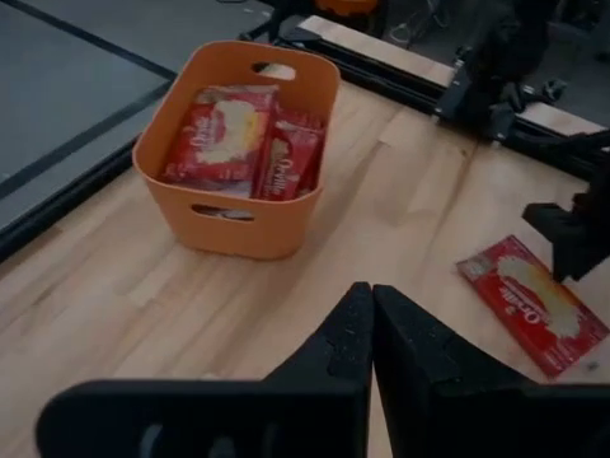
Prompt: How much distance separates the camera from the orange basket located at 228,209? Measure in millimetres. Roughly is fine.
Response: 411 millimeters

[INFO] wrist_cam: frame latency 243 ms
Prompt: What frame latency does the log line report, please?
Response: 243 ms

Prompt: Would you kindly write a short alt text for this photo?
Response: A robot's-eye view of a wooden table with red packets in and beside an orange basket.

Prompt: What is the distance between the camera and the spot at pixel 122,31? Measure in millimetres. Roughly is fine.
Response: 2665 millimeters

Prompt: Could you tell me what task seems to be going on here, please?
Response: Apparently moving red packets into or out of a basket

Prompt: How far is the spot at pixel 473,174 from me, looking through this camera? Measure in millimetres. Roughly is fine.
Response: 633 millimeters

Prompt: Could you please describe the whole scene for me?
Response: A wooden tabletop holds an orange plastic basket with red packets inside, and another red packet lies flat on the table to the right. A dark gripper is in the foreground, and another dark mechanical part reaches in from the right near the loose packet. Black rails or bars run along the edges of the table.

